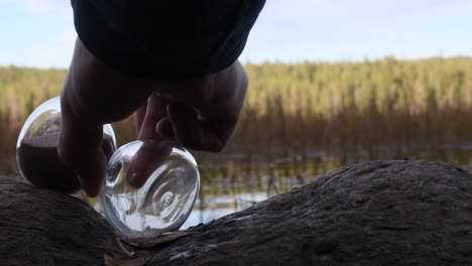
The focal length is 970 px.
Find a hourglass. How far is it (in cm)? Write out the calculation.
Position in the image: (129, 177)
Edge pixels: (18, 137), (194, 204)
Size in pixels = sqrt((194 - 18)^2 + (204 - 137)^2) = 188 px
True size: about 14.0 cm
Depth = focal length * true size / size in pixels = 970 * 14.0 / 188 = 72.2 cm
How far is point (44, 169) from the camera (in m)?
0.744
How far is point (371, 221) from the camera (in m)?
0.618
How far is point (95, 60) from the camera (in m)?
0.553
